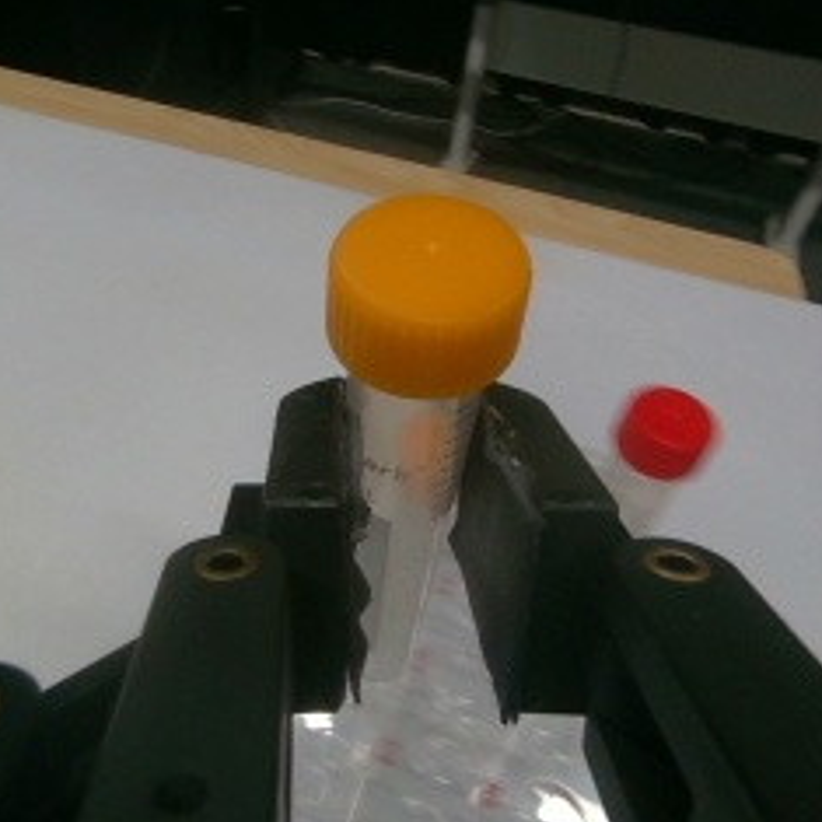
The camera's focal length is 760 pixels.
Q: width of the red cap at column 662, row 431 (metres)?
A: It's about 0.019 m across.
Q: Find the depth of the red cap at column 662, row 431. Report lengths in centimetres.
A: Depth: 16.8 cm.
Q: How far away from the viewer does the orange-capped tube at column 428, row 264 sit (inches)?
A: Somewhere near 2.4 in.
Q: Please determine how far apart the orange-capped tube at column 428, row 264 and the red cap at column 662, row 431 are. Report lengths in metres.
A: Around 0.127 m, point to point.
